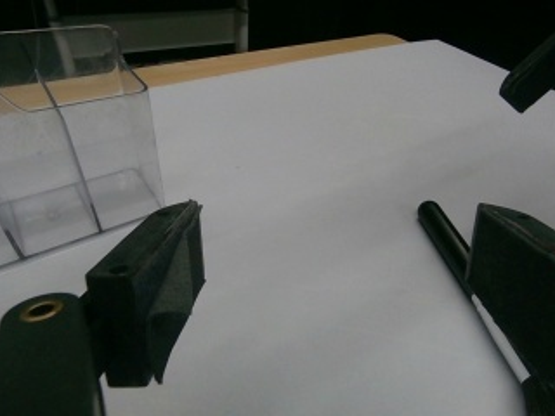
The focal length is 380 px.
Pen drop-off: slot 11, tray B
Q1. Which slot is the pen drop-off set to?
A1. Slot 11

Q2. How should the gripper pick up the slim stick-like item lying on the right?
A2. Close the jaws gently across its narrow width, near the middle, so it doesn't roll or tip.

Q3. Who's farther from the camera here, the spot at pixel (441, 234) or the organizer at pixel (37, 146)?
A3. spot at pixel (441, 234)

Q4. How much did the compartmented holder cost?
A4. I can't tell its price from the photo.

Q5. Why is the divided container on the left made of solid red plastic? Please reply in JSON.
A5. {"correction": "The divided container isn't solid red; it is clear and see-through."}

